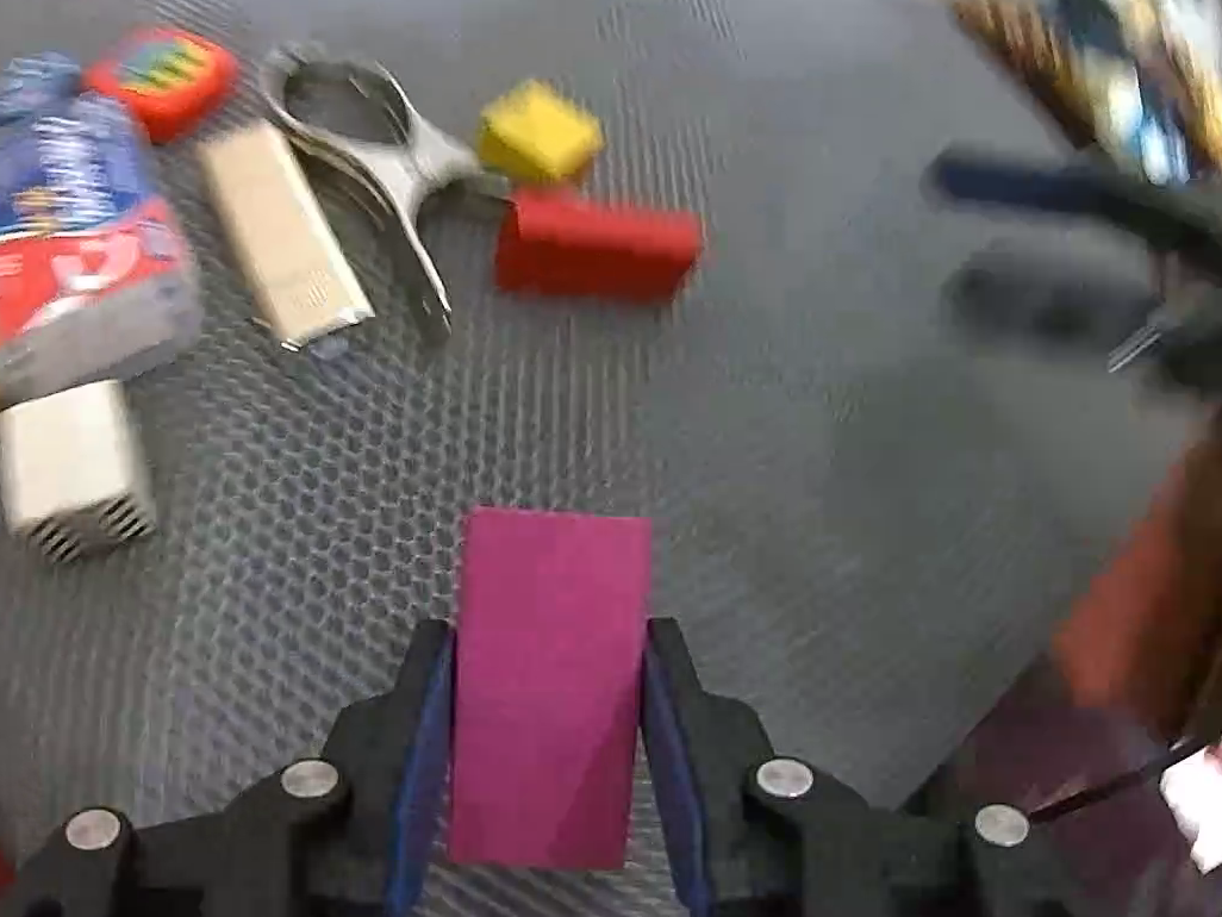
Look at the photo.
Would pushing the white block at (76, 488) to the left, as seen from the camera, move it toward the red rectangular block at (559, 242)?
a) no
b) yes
a
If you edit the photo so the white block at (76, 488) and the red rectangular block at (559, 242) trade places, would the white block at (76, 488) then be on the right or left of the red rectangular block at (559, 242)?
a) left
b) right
b
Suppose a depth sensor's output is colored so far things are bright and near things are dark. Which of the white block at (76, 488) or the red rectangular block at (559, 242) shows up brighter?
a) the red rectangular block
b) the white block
a
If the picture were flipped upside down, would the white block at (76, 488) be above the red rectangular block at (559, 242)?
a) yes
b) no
a
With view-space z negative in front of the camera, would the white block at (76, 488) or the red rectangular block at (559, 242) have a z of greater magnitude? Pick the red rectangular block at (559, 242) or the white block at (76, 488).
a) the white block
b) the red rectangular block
b
